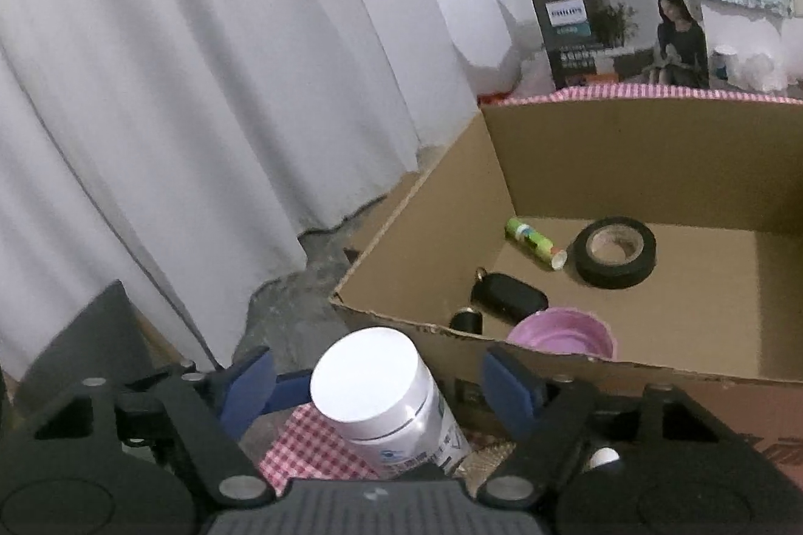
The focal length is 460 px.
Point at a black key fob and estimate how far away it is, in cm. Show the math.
Pixel: (509, 296)
Endpoints: (500, 317), (519, 279)
Size in the image = √((519 − 500)² + (317 − 279)²) = 42 px
Actual size ≈ 3.1 cm
Depth = focal length × actual size ÷ size in the image = 460 × 3.1 ÷ 42 = 34.0 cm
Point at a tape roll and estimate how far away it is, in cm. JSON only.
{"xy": [616, 251], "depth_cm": 31.0}
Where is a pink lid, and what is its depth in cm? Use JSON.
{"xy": [563, 333], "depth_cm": 27.5}
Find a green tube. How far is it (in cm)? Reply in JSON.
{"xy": [534, 241], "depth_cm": 34.5}
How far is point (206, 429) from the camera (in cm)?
7.1
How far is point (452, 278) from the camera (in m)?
0.319
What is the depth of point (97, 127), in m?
0.834
